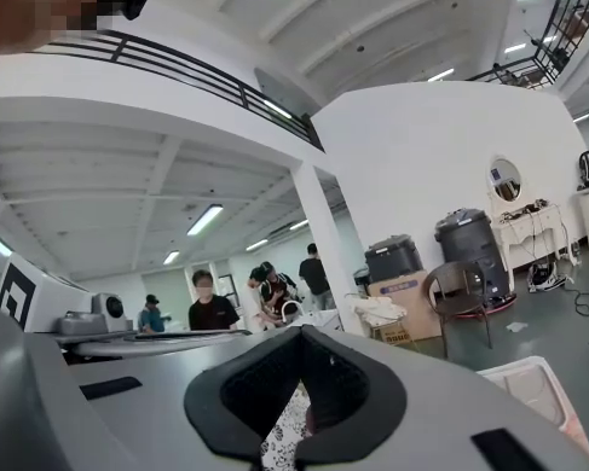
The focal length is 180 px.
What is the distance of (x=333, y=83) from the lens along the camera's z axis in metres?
4.520

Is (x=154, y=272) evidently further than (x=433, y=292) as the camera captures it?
Yes

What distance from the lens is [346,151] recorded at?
259.8cm

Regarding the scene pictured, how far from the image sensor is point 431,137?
187.9 cm

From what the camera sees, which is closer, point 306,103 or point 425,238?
point 425,238

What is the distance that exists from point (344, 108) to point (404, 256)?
2.468 meters

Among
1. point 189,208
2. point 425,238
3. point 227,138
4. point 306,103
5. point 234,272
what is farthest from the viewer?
point 234,272

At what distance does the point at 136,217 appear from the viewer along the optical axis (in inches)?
86.92

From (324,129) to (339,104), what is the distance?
498mm

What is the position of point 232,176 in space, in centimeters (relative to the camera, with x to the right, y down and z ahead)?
(-81.4, -77.6, 229.7)

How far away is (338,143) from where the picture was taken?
266.7 centimetres

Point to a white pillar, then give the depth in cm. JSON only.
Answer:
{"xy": [321, 232], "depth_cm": 198.0}

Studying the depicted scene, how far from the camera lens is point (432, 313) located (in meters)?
1.330

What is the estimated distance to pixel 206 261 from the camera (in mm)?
5292

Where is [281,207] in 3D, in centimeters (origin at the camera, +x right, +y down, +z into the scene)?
(-29.4, -63.0, 401.0)

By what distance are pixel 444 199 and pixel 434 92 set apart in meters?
1.539

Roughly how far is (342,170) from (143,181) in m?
2.635

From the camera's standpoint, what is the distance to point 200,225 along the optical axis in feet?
8.750
